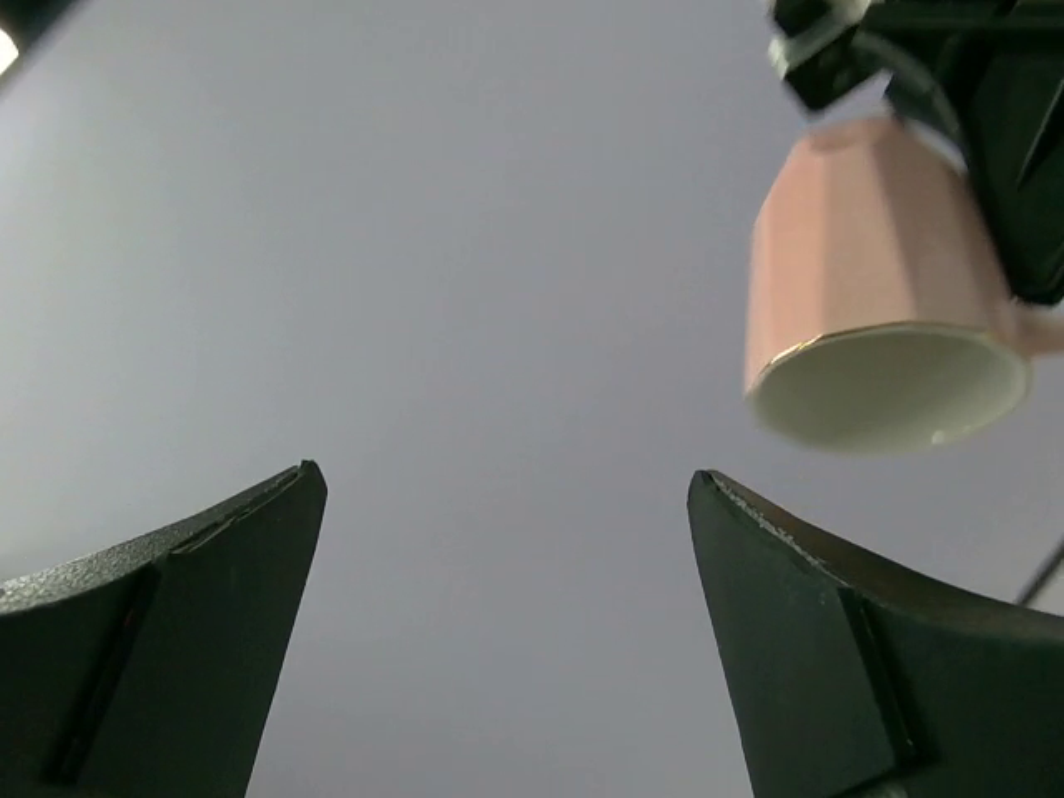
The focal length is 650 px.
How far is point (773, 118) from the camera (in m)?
0.64
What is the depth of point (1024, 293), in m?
0.21
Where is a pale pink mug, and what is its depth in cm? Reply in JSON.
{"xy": [900, 303], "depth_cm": 19.0}
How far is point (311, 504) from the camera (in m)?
0.14
